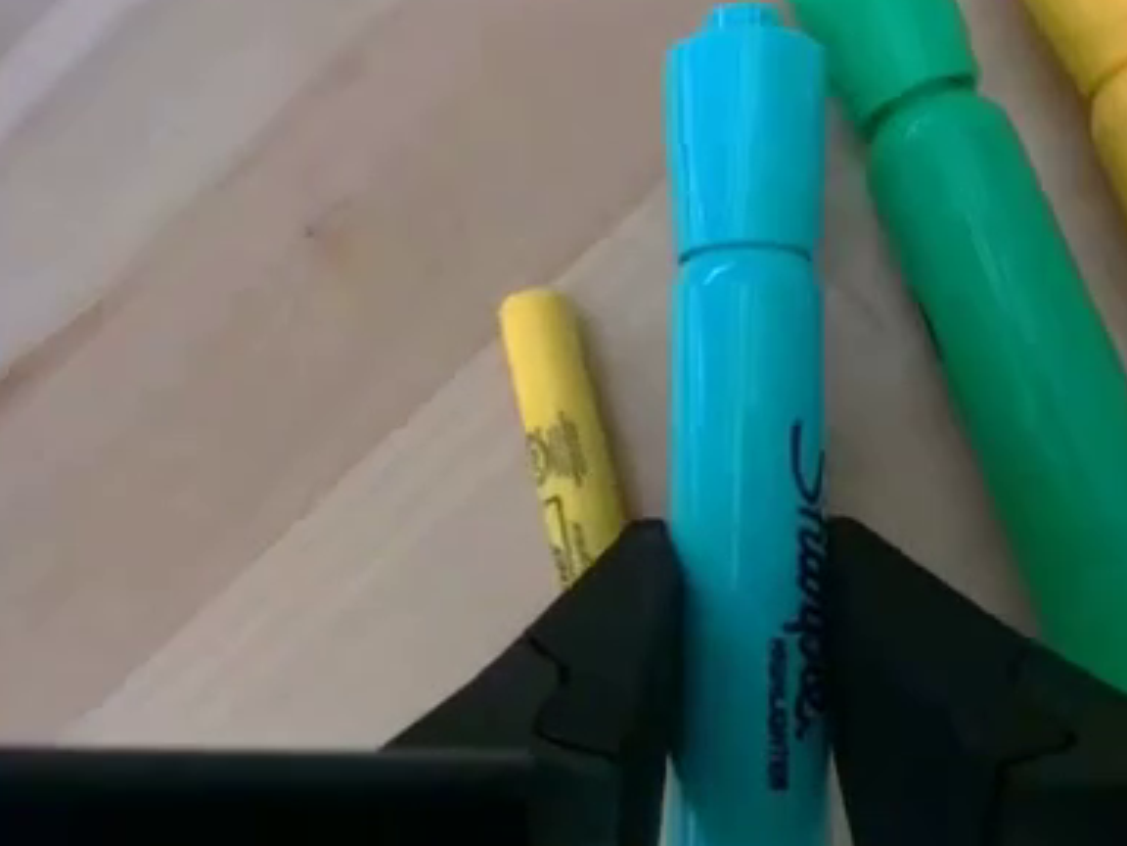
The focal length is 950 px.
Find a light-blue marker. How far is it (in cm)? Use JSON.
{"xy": [743, 392], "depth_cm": 8.9}
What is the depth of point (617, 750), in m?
0.061
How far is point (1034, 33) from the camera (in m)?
0.115
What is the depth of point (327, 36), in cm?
13.8
